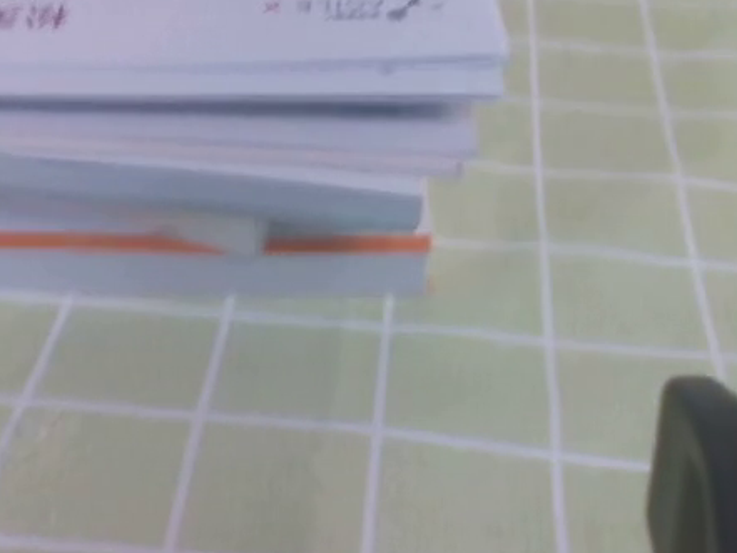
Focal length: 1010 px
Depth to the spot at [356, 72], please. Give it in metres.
0.278 m

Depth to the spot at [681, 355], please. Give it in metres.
0.298 m

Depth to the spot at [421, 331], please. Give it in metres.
0.298 m

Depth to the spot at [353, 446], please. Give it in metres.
0.268 m

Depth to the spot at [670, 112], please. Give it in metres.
0.384 m

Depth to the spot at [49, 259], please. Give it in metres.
0.293 m

